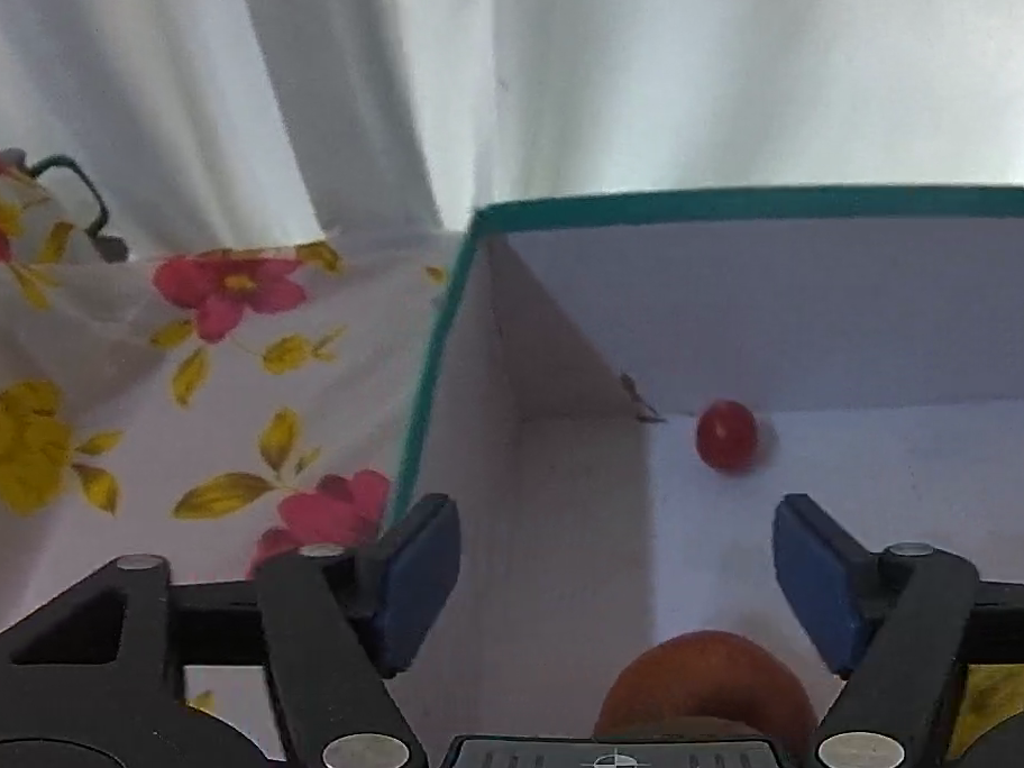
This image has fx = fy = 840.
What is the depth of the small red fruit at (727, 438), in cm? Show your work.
Real size ~ 2.9 cm
Opposite edges: (727, 400), (727, 473)
Size in the image = 473 - 400 = 73 px
Depth = focal length * real size / size in the image = 840 * 2.9 / 73 = 33.4 cm
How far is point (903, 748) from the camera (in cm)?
6.0
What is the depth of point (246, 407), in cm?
36.5
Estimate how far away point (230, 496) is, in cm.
32.5
